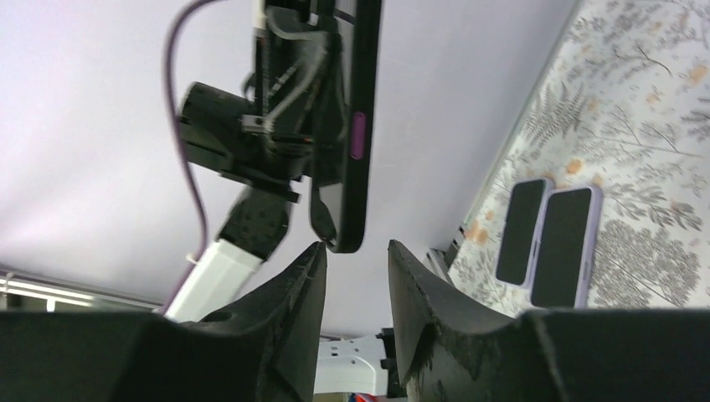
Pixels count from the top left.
Which of the image's two halves, right or left, should you print if you want the part of the phone case near (526, 284) out of the print?
Answer:
Left
To tow the phone case near (526, 284) toward the nearer side edge of the picture, do you pull it right?
Answer:
Yes
